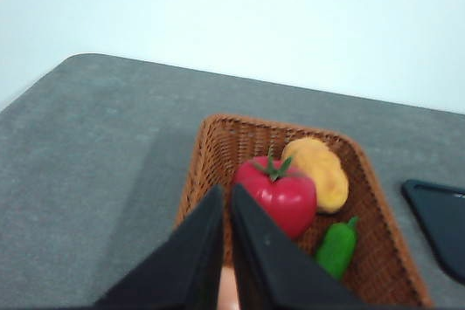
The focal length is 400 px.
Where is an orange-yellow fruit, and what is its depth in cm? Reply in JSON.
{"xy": [320, 171], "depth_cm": 41.8}
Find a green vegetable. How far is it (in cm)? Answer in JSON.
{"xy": [337, 247], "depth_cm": 35.5}
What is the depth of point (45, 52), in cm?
76.8
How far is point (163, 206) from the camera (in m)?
0.430
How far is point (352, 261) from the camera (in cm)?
37.8
